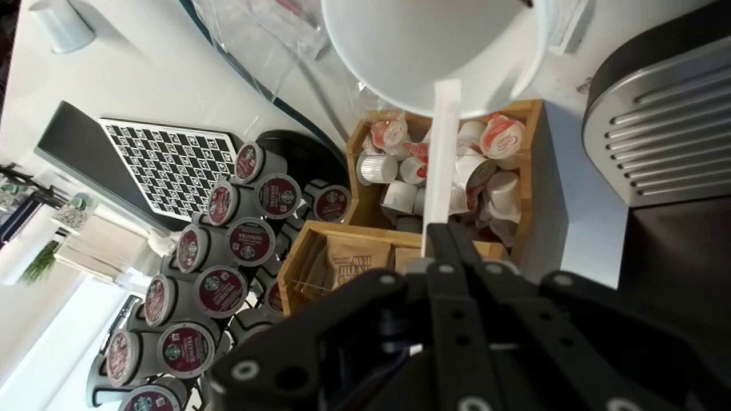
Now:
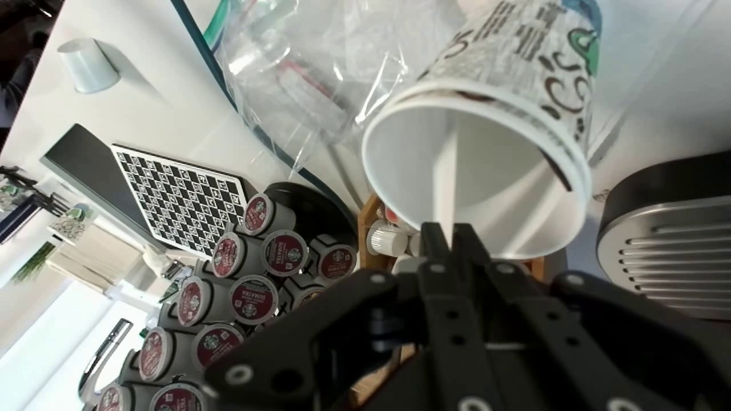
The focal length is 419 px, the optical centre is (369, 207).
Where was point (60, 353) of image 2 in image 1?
[79, 347]
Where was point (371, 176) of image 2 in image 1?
[337, 44]
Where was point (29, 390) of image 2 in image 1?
[53, 384]
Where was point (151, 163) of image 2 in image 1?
[140, 132]
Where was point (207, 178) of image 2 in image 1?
[196, 139]
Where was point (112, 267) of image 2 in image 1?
[119, 256]
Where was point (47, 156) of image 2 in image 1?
[40, 146]
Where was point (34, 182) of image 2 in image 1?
[32, 176]
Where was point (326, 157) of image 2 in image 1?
[309, 91]
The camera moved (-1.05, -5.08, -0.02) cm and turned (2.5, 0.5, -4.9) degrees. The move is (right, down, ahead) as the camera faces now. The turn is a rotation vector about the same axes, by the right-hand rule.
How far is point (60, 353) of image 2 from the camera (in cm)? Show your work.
In image 1: (79, 347)
Lens distortion: small
Without the rotation = (79, 347) rotated by (-2.5, -0.5, 4.9) degrees = (57, 342)
Shift in y = 342 - 353 = -11 px
Pixels from centre = 342 - 207 = 135 px
Depth = (focal length · move down - pixels from centre · move ahead) / shift = (419 · (-5.08) - 135 · (-0.02)) / (-11) = (-2128.52 - (-2.7)) / (-11) = -2125.82 / (-11) = 193.3 cm
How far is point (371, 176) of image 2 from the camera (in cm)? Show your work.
In image 1: (337, 44)
Lens distortion: small
Without the rotation = (337, 44) rotated by (-2.5, -0.5, 4.9) degrees = (347, 62)
Shift in y = 62 - 176 = -114 px
Pixels from centre = 62 - 207 = -145 px
Depth = (focal length · move down - pixels from centre · move ahead) / shift = (419 · (-5.08) - (-145) · (-0.02)) / (-114) = (-2128.52 - 2.9) / (-114) = -2131.42 / (-114) = 18.7 cm
